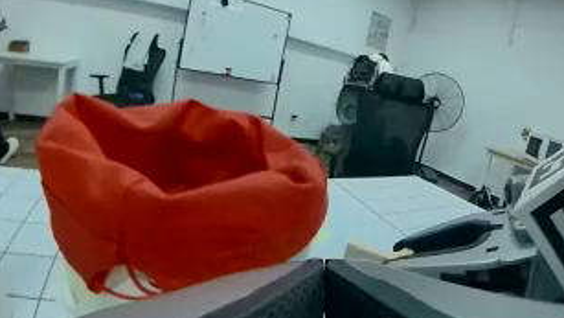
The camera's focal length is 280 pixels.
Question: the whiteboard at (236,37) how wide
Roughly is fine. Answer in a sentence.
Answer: My estimate is 4 feet.

